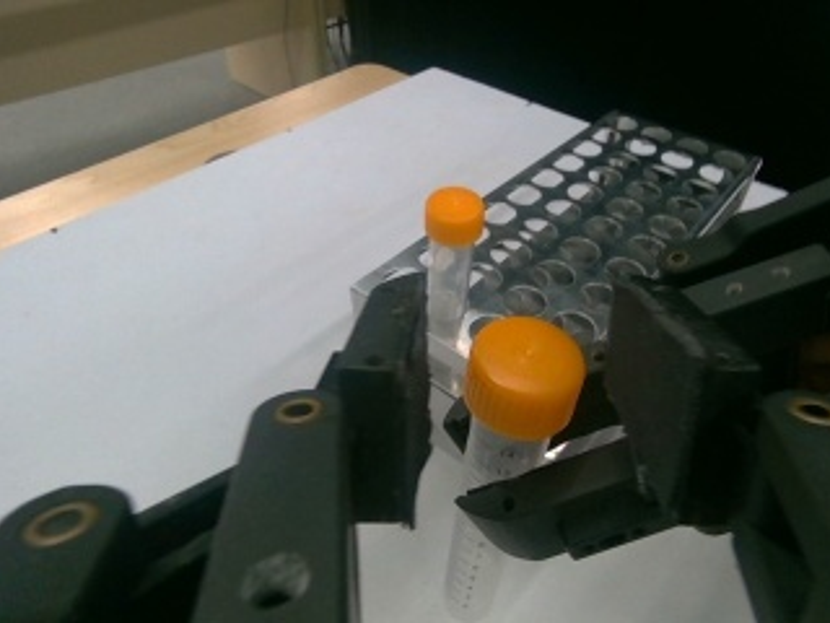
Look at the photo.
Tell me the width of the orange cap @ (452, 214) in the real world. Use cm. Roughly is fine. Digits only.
2
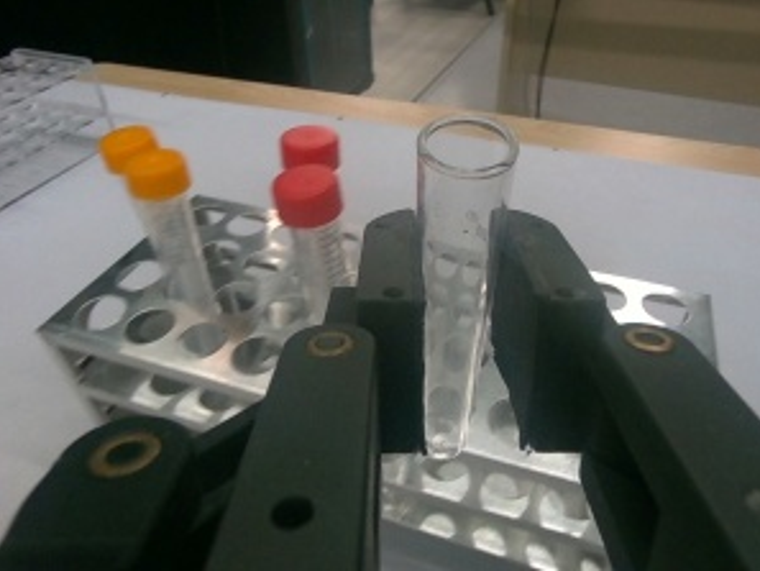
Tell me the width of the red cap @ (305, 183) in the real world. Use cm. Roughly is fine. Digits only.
2
